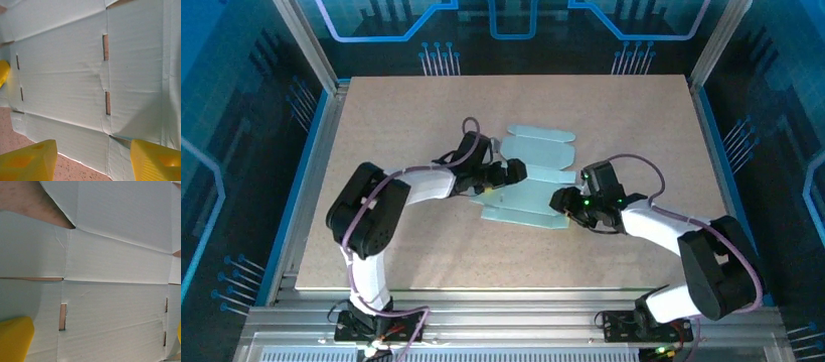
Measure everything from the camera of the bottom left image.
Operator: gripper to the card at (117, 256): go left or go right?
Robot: right
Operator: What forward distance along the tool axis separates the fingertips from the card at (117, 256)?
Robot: 7 cm
